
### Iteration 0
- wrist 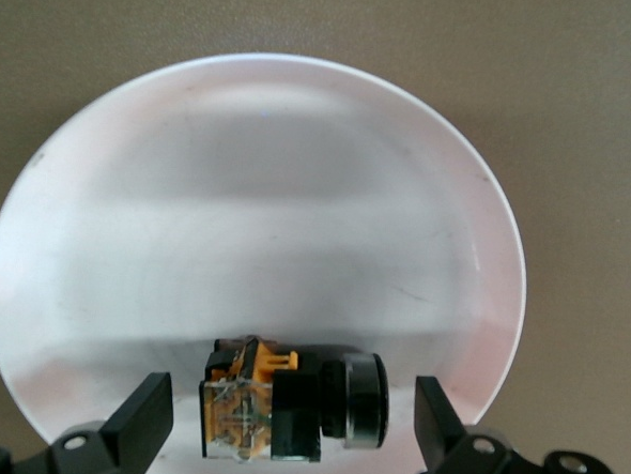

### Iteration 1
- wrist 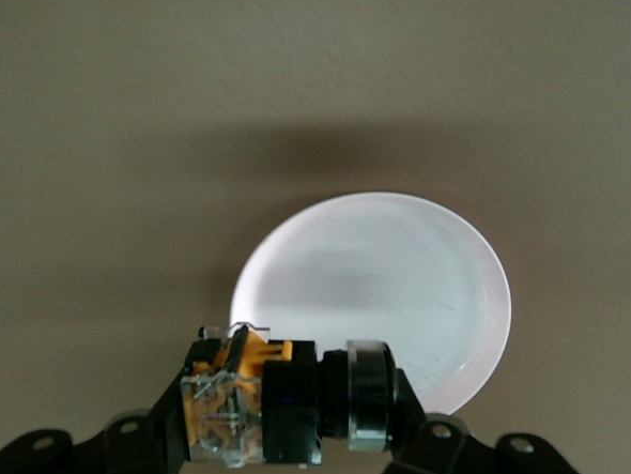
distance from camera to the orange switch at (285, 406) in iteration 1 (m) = 0.122
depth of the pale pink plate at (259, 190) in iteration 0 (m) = 0.146
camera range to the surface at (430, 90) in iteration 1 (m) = 0.242
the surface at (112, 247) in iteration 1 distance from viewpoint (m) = 0.274
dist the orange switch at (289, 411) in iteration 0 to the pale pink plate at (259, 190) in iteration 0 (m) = 0.078
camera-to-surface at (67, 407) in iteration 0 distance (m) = 0.156
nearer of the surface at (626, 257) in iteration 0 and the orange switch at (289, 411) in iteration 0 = orange switch at (289, 411) in iteration 0
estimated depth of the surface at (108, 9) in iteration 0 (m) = 0.127
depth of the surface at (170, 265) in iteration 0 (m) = 0.152
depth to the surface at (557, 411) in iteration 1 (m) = 0.316
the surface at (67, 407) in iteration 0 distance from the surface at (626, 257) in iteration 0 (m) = 0.231
